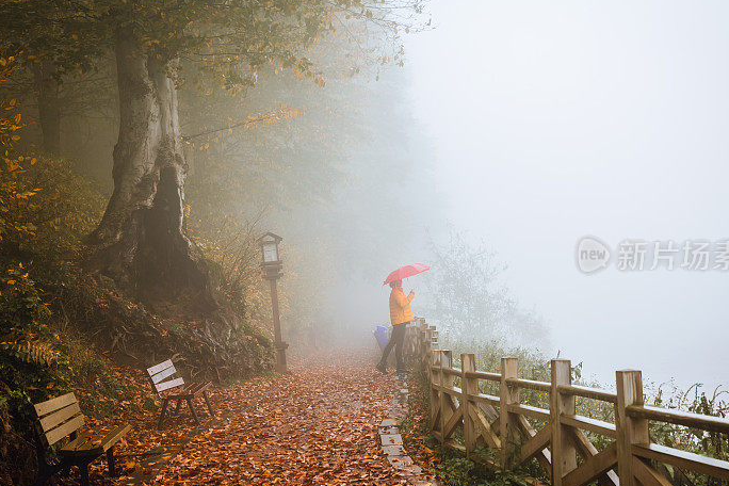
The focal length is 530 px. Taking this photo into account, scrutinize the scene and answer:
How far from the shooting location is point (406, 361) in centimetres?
1445

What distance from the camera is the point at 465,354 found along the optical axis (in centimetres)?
608

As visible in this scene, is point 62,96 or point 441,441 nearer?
point 441,441

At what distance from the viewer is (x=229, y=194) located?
20454mm

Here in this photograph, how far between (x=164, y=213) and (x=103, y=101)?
22.7ft

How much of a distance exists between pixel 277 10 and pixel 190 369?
782 cm

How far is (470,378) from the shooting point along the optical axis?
602cm

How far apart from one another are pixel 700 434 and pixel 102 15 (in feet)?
36.6

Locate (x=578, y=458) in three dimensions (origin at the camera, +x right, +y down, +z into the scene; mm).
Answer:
(1987, 2006, 4807)

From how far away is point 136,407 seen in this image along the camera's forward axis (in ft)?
27.9

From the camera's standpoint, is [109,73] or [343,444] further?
[109,73]

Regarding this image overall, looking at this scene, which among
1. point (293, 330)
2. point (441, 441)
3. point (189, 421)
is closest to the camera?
point (441, 441)

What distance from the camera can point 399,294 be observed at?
1247cm

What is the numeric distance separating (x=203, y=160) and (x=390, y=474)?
16.6m

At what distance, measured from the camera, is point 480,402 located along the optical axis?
5737mm

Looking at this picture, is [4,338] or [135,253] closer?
[4,338]

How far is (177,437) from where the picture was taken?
24.7ft

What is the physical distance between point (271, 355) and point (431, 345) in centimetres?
646

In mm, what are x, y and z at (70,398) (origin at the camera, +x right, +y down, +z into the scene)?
(-3099, 1644, 5729)

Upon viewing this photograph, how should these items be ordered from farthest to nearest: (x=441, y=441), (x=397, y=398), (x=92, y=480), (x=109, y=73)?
(x=109, y=73)
(x=397, y=398)
(x=441, y=441)
(x=92, y=480)

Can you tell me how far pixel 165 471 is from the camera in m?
6.06

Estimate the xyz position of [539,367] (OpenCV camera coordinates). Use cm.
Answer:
(318, 225, 944)

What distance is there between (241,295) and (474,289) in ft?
64.0
